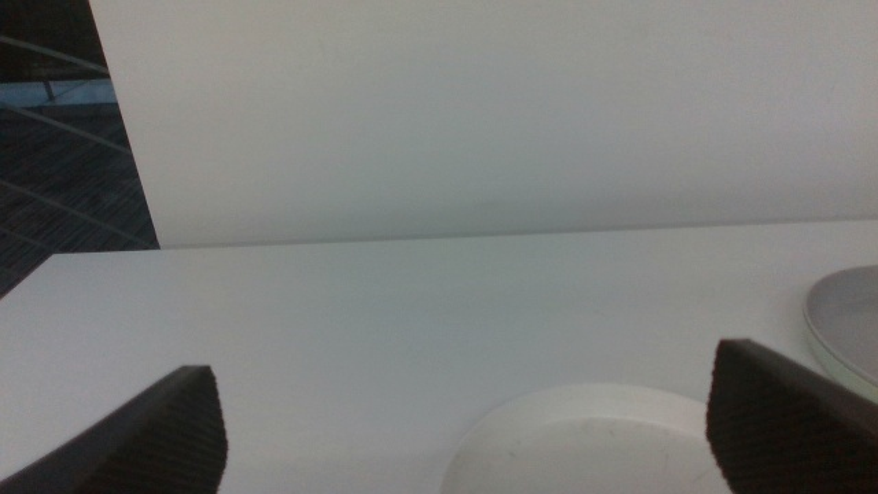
Query: If the grey bowl at pixel [849, 323] were pushed sideways toward the image's middle, would it go left or right?
(1) right
(2) left
Result: 2
Query: If you were moving the white bowl at pixel [590, 439] instead, would you move it left or right, as the camera sees it, to put it dead centre?
(1) right
(2) left
Result: 2
